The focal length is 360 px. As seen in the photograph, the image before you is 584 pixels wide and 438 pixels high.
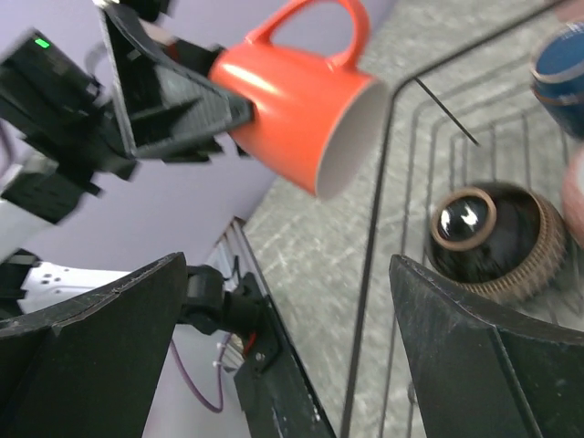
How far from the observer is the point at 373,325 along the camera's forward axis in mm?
421

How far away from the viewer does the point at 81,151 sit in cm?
30.6

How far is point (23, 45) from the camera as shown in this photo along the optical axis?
243mm

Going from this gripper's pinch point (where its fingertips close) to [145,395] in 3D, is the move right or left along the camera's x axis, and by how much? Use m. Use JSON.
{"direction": "left", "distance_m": 0.043}

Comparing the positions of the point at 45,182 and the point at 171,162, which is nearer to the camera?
the point at 171,162

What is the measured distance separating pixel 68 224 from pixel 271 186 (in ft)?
1.380

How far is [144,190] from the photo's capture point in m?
0.748

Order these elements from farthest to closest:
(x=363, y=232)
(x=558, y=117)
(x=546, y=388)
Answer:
(x=363, y=232), (x=558, y=117), (x=546, y=388)

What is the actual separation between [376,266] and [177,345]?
539mm

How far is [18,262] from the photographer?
1.559 feet

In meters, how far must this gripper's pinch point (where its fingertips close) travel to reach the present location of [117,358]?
0.072

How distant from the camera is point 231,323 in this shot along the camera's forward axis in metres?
0.556

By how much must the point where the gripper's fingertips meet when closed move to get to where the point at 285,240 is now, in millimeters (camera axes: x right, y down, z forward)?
(-20, 23, 499)

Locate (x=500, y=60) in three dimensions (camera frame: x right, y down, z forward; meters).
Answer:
(0.248, -0.193, 0.437)

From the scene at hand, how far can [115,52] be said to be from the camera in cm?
22.4

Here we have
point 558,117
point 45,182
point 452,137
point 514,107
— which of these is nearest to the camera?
point 558,117

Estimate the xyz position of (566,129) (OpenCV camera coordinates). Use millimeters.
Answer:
(227, -75, 302)

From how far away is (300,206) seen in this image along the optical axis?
653mm

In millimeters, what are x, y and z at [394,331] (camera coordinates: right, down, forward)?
(105, 126, 395)

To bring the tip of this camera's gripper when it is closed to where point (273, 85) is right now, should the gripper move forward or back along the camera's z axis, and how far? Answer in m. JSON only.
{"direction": "forward", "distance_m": 0.055}

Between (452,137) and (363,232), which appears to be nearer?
(452,137)

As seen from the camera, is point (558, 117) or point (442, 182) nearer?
point (558, 117)

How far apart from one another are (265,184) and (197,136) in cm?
61.1

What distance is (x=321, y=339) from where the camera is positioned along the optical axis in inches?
18.73

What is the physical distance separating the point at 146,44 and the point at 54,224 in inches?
8.64

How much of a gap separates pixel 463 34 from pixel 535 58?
0.896ft

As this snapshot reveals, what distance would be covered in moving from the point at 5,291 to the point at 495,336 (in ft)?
1.852
